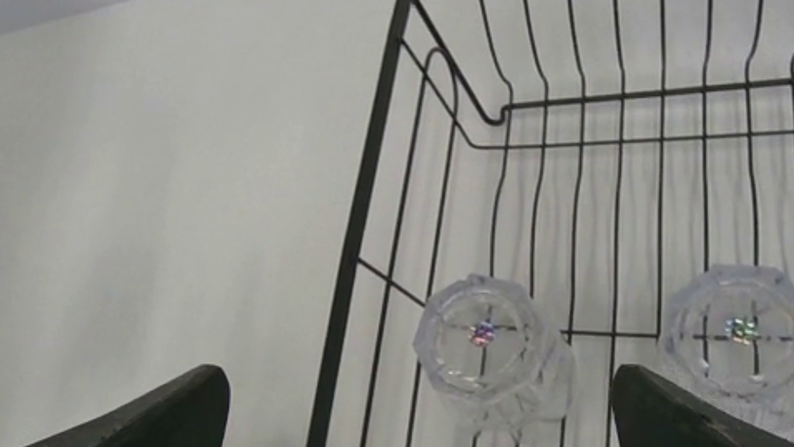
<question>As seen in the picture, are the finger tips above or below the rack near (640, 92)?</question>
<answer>below</answer>
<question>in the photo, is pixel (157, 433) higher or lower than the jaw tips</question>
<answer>lower</answer>
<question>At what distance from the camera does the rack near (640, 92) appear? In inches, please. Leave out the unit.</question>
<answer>17.9</answer>
